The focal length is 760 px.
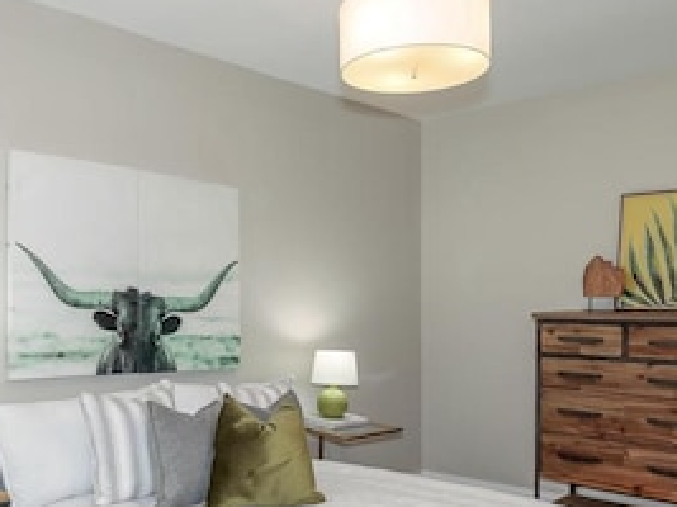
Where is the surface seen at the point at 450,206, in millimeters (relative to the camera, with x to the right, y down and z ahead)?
(744, -305, 5398)

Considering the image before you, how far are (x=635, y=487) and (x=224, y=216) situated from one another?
2551mm

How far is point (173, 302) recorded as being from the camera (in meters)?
3.78

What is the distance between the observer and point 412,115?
5414 millimetres

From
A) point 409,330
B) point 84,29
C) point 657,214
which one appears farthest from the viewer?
point 409,330

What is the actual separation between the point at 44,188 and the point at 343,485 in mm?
1842

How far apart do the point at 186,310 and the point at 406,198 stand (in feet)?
6.90

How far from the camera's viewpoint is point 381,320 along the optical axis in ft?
16.7

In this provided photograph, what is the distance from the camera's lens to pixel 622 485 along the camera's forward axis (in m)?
4.03

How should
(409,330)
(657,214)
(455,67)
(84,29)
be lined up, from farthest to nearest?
(409,330)
(657,214)
(84,29)
(455,67)

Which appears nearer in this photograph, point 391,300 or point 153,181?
point 153,181

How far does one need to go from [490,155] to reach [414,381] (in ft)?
5.27

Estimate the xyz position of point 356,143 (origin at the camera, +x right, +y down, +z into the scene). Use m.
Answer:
(0.09, -0.70, 5.03)

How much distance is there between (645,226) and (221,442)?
2.90 metres

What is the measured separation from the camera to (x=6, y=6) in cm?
325

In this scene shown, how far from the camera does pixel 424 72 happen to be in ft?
9.17

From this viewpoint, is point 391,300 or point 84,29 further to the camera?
point 391,300

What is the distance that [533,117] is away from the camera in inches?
199

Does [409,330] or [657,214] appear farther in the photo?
[409,330]

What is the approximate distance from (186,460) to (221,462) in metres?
0.15

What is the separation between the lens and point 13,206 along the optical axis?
3199 mm

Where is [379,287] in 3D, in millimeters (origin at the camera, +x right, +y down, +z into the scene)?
(250, 241, 5097)

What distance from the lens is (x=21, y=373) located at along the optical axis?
317 centimetres
